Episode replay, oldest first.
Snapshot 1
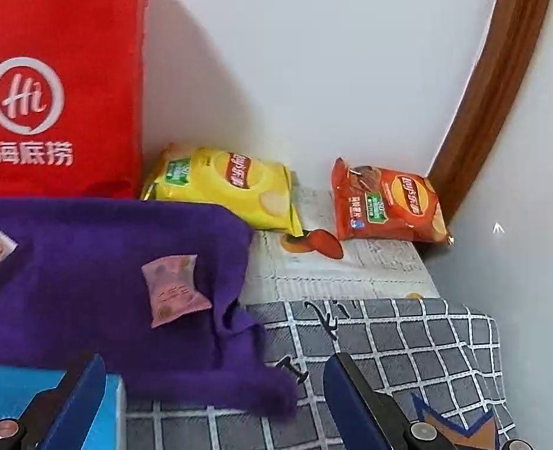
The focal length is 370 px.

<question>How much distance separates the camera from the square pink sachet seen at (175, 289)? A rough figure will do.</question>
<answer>0.30 m.</answer>
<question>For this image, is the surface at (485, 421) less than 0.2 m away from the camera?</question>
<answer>No.</answer>
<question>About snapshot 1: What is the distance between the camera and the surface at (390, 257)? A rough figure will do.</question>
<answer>0.48 m.</answer>
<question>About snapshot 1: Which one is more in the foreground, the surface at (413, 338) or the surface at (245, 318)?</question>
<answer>The surface at (245, 318).</answer>
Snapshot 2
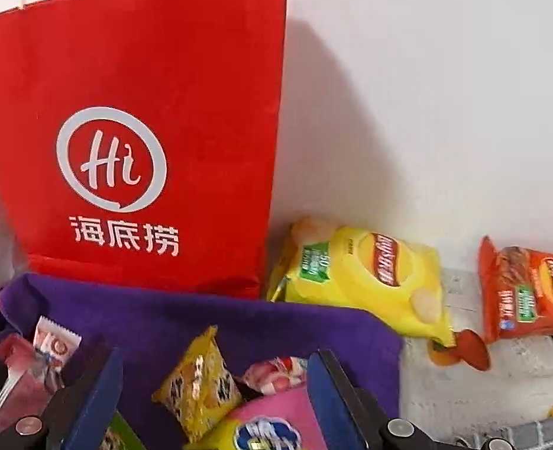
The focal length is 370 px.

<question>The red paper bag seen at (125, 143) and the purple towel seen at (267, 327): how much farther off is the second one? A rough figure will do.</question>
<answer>0.08 m.</answer>
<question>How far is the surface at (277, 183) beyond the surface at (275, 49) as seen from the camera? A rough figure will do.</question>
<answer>0.19 m.</answer>
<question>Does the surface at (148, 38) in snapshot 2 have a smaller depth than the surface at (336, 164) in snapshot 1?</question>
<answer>Yes.</answer>
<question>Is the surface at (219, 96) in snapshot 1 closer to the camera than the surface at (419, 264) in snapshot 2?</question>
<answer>No.</answer>
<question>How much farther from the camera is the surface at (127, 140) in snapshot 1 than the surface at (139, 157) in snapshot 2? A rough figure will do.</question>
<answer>0.10 m.</answer>
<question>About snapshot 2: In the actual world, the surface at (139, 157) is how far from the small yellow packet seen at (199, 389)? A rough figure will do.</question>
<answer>0.15 m.</answer>
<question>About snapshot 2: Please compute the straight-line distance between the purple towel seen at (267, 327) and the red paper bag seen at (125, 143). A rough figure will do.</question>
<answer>0.19 m.</answer>
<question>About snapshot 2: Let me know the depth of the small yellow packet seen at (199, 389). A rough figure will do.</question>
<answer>0.19 m.</answer>
